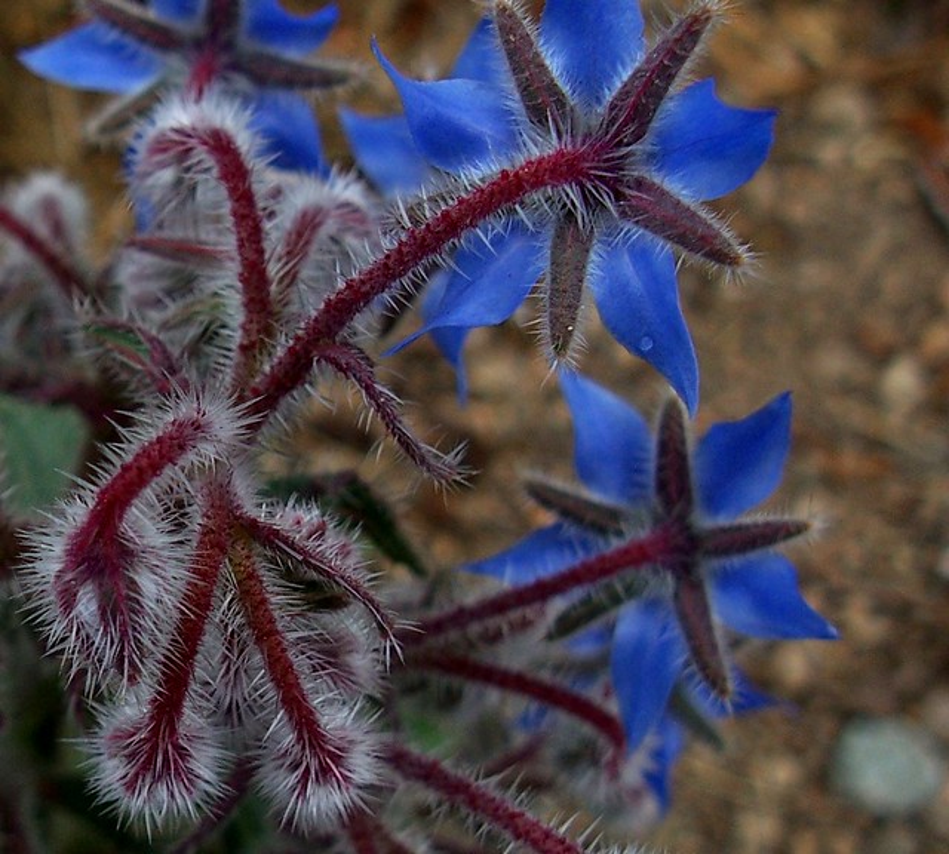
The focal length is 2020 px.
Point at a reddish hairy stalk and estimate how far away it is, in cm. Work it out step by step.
Location: (411, 263)
Opposite edges: (248, 393), (583, 147)
Size in pixels = sqrt((583 - 248)^2 + (393 - 147)^2) = 416 px
True size: about 2.4 cm
Distance from the camera = focal length * true size / size in pixels = 2020 * 2.4 / 416 = 11.7 cm
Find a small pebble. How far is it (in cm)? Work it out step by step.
Location: (887, 767)
Opposite edges: (834, 753), (942, 780)
Size in pixels = sqrt((942 - 834)^2 + (780 - 753)^2) = 111 px
True size: about 1.3 cm
Distance from the camera = focal length * true size / size in pixels = 2020 * 1.3 / 111 = 23.7 cm
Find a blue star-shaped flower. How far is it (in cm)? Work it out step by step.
Location: (685, 547)
Opposite edges: (590, 381), (718, 696)
Size in pixels = sqrt((718 - 590)^2 + (696 - 381)^2) = 340 px
True size: about 2.4 cm
Distance from the camera = focal length * true size / size in pixels = 2020 * 2.4 / 340 = 14.3 cm
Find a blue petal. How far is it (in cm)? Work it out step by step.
Location: (647, 310)
Opposite edges: (614, 243), (694, 411)
Size in pixels = sqrt((694 - 614)^2 + (411 - 243)^2) = 186 px
True size: about 1.1 cm
Distance from the camera = focal length * true size / size in pixels = 2020 * 1.1 / 186 = 11.9 cm
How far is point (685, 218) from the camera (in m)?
0.118
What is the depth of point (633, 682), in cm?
14.2
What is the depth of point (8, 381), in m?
0.157
